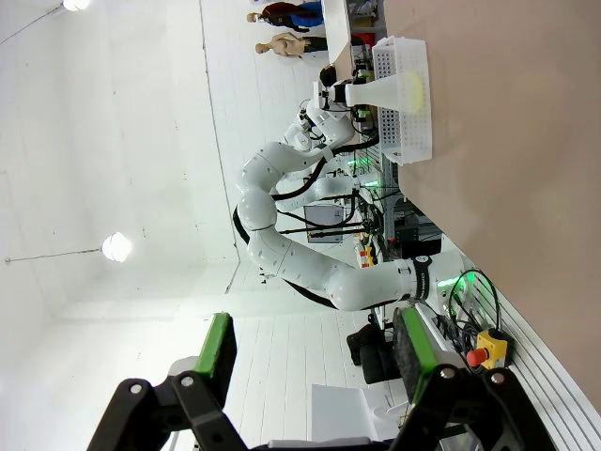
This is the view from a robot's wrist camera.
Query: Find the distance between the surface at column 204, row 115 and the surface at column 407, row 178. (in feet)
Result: Estimated: 12.2 ft.
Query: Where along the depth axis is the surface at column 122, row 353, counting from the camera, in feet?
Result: Roughly 9.8 ft.
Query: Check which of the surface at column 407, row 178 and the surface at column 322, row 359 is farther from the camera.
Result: I'd go with the surface at column 322, row 359.
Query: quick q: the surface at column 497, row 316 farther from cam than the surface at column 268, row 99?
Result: no
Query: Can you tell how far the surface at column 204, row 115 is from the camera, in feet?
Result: 13.2 ft, roughly.
